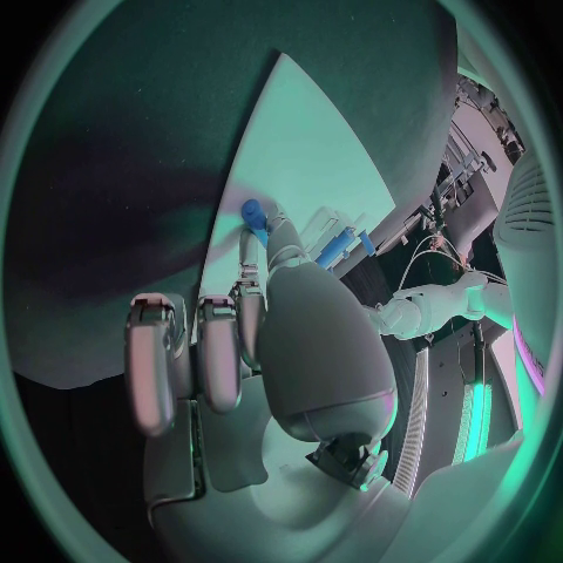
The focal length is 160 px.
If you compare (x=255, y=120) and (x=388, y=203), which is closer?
(x=255, y=120)

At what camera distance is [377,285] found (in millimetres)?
1905

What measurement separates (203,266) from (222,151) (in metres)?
0.091

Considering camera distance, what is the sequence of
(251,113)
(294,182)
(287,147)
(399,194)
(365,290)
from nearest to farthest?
1. (251,113)
2. (287,147)
3. (294,182)
4. (399,194)
5. (365,290)

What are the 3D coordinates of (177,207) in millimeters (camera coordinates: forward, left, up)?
(81, 60, 36)

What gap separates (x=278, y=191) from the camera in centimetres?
11.3

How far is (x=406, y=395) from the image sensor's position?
154.5cm

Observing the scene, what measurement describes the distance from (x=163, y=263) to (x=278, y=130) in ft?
0.366

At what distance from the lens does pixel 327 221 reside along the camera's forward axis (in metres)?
0.157

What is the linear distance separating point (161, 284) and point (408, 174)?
0.387 metres

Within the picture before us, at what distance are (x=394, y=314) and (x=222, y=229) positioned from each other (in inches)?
16.06

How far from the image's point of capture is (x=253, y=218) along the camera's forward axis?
0.356ft

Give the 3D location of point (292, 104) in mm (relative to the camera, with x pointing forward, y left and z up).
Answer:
(65, -8, 75)

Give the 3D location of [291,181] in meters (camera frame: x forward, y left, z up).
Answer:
(0.110, -0.010, 0.060)

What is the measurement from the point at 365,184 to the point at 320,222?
0.237 feet

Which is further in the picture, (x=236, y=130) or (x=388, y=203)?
(x=388, y=203)

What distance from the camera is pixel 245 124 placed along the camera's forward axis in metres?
0.066

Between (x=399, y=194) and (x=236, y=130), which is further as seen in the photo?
(x=399, y=194)

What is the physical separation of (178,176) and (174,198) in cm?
1.2

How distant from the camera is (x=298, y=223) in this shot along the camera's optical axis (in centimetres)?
15.9

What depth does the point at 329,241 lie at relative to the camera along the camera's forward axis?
194 mm

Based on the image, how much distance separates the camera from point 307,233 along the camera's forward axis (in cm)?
17.8

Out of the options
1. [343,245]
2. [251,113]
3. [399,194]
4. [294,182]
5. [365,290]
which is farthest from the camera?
[365,290]
